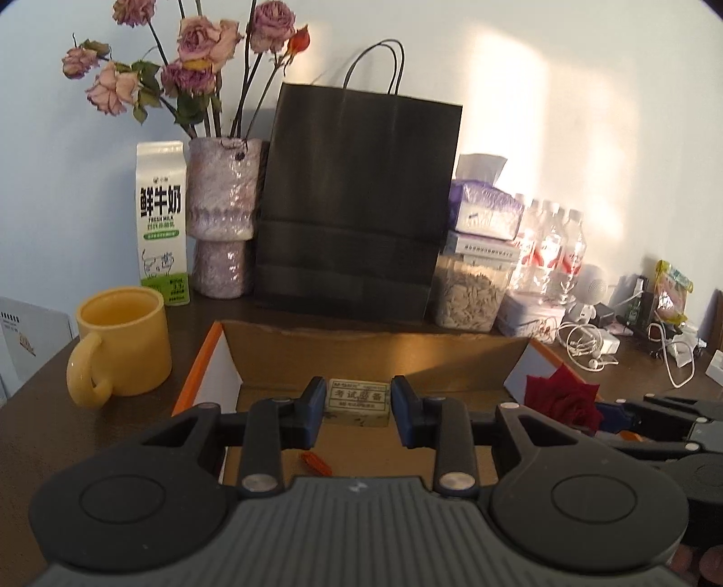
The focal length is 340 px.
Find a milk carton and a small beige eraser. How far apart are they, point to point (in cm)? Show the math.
Milk carton: at (162, 221), depth: about 38.8 cm
Small beige eraser: at (358, 401), depth: about 13.3 cm
Difference in the image plane: about 30.3 cm
Depth difference = 38.8 - 13.3 = 25.5 cm
Total distance = sqrt(difference in the image plane^2 + depth difference^2) = sqrt(30.3^2 + 25.5^2) = 39.6 cm
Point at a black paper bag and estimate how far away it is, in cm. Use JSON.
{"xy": [357, 203], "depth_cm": 44.6}
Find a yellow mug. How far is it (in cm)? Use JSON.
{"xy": [119, 343], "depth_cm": 23.5}
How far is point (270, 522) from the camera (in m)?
0.047
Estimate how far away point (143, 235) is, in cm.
37.7
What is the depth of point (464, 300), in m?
0.487
